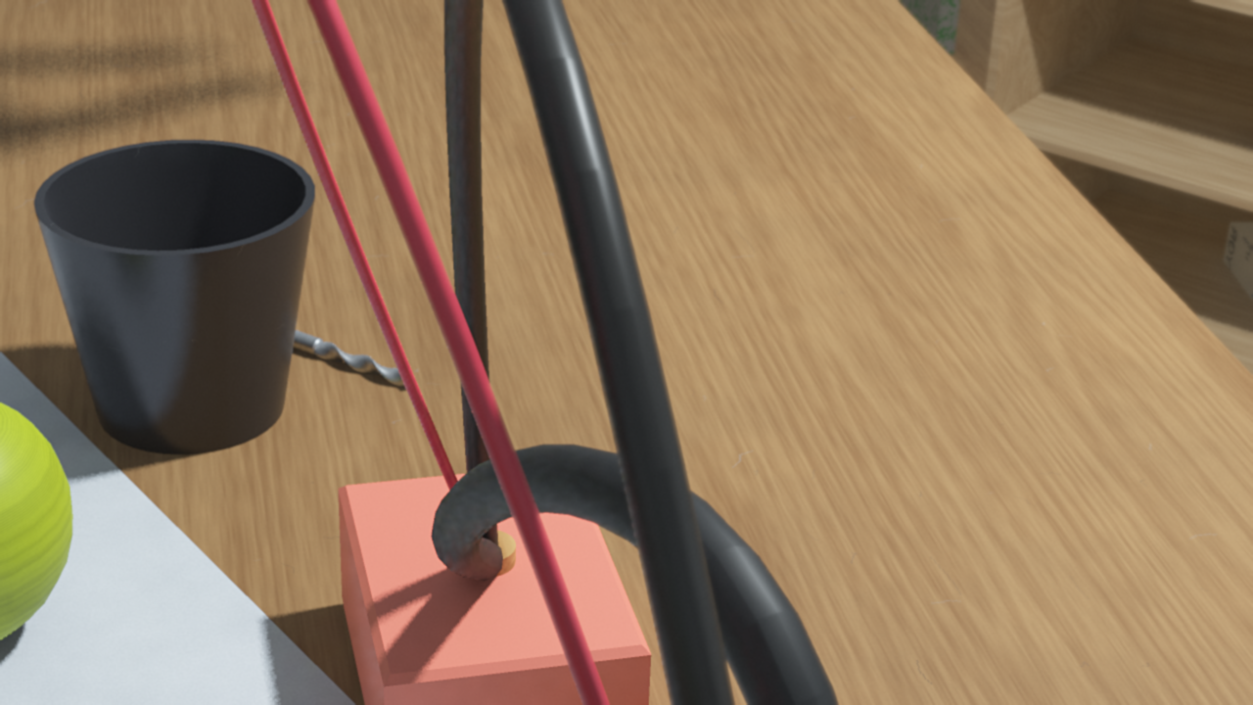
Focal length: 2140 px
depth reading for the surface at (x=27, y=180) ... 34.1 inches
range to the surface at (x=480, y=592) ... 21.8 inches
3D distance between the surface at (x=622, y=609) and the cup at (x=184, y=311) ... 7.3 inches
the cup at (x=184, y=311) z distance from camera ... 25.7 inches
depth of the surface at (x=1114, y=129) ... 70.5 inches
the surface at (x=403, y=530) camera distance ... 22.8 inches
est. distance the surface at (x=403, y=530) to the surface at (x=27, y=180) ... 14.1 inches
